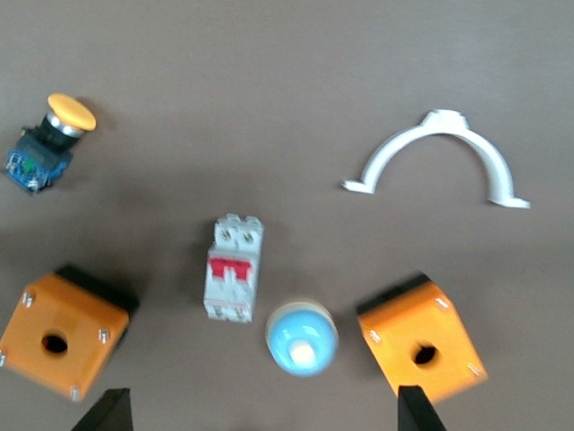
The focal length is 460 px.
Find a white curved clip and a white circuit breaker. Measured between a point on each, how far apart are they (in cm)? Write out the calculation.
White curved clip: at (441, 122), depth ≈ 36.8 cm
White circuit breaker: at (233, 266), depth ≈ 34.0 cm
Difference across the image ≈ 20.1 cm
Depth difference = 36.8 − 34.0 = 2.8 cm
Straight-line distance = √(difference across the image² + depth difference²) = √(20.1² + 2.8²) = 20.3 cm
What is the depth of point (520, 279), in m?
0.412
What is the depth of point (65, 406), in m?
0.446
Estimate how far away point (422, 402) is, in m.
0.134
